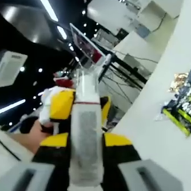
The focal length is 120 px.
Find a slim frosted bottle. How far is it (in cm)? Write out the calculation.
Location: (85, 134)
Opposite edges: (70, 125), (101, 125)
Span in the image = 101 − 70 = 31 px
Real span ≈ 2.8 cm
Distance from the camera = focal length × real span ÷ span in the image = 120 × 2.8 ÷ 31 = 10.8 cm
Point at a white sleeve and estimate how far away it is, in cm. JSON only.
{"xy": [86, 145], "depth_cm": 9.5}
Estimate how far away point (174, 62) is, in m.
0.329
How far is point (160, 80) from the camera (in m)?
0.358
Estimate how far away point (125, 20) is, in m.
3.963
